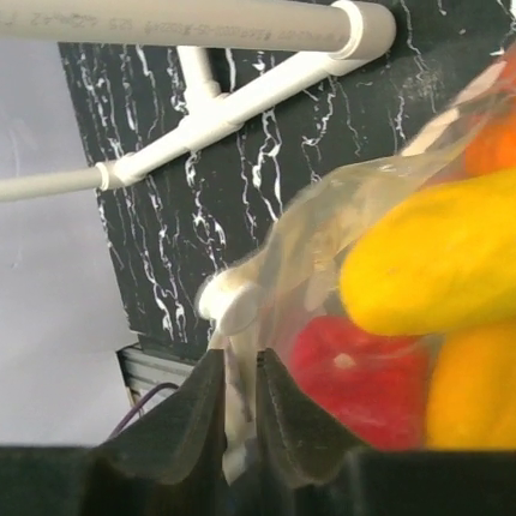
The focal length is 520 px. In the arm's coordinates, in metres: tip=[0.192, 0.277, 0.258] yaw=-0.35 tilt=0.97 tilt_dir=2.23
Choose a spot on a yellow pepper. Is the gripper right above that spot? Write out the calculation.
Yellow pepper: pixel (501, 240)
Going straight down, the gripper lands at: (379, 299)
Error right in the picture ≈ 0.023 m
Error up in the picture ≈ 0.021 m
Picture right, in the arm's axes = (cos(yaw), sin(yaw)) = (cos(-0.35), sin(-0.35)) = (0.939, -0.343)
Picture up, in the arm's axes = (-sin(yaw), cos(yaw)) = (0.343, 0.939)
Move = error right × picture right + error up × picture up = 0.023 × (0.939, -0.343) + 0.021 × (0.343, 0.939) = (0.029, 0.012) m
New position = tip + move = (0.192, 0.277) + (0.029, 0.012) = (0.221, 0.289) m
Distance to move = √(0.029² + 0.012²) = 0.031 m
Lined up (within 0.02 m)? 0.031 ≥ 0.02, so no
